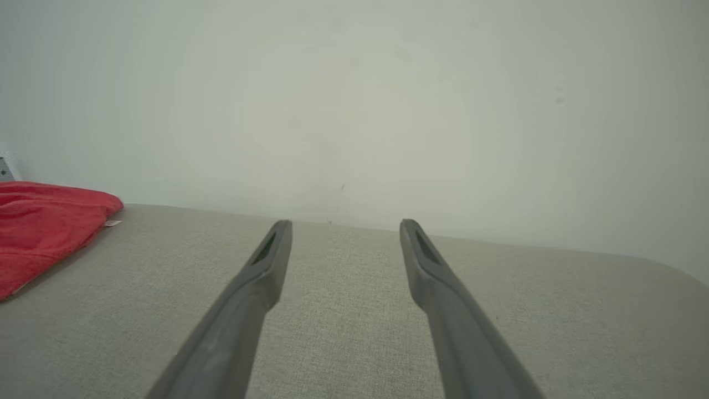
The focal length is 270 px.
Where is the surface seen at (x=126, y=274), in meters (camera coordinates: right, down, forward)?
(-0.261, 0.087, 0.307)

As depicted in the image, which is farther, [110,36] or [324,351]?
[110,36]

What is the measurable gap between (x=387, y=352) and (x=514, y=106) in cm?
43.9

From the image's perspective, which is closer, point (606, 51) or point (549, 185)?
point (606, 51)

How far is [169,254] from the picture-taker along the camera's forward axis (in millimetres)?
344

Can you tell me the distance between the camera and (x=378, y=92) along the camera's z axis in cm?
49.1

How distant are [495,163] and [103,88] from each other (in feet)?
2.85

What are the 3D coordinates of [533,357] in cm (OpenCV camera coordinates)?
(15.2, 13.3, 22.1)

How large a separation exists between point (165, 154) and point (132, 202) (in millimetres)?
212

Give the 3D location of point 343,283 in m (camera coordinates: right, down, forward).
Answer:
(-0.010, 0.093, 0.298)

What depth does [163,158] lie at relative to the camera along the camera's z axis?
0.65 meters

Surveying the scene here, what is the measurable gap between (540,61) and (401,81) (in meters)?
0.22

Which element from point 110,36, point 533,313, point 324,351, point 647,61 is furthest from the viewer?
point 110,36

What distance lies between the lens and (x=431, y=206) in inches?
21.81

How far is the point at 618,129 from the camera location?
431 millimetres

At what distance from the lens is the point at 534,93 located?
0.44m

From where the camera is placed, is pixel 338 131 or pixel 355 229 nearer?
pixel 355 229

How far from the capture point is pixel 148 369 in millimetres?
208

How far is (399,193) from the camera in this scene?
1.831ft

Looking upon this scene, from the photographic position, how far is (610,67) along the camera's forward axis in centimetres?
40.3

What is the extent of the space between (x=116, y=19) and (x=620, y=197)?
1.04 meters

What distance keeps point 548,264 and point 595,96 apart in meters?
0.29

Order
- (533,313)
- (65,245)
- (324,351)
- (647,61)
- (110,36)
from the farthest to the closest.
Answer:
(110,36) → (647,61) → (65,245) → (533,313) → (324,351)
